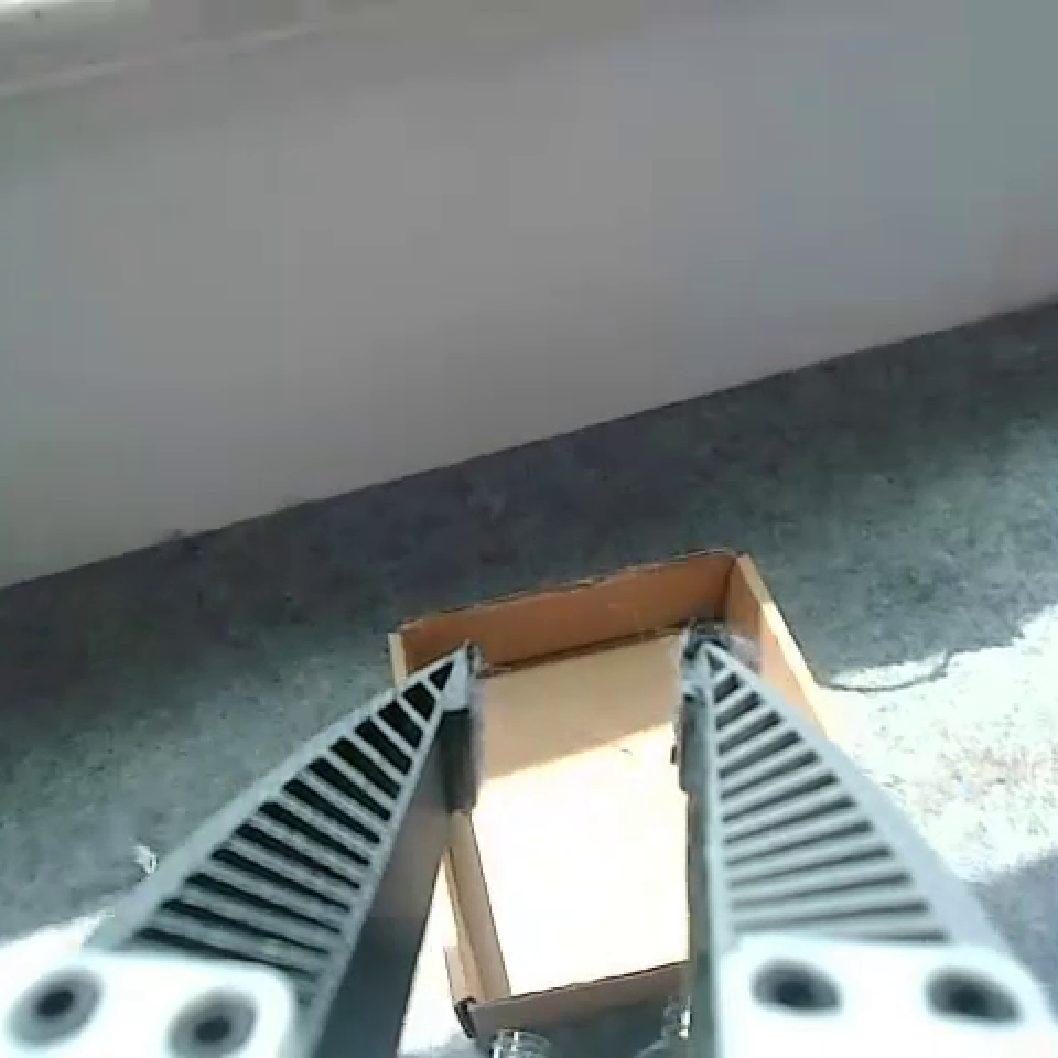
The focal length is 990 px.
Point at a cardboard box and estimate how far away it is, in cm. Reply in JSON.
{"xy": [563, 898], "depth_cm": 37.1}
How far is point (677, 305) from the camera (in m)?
0.503
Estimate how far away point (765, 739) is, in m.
0.105
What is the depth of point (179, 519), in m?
0.504
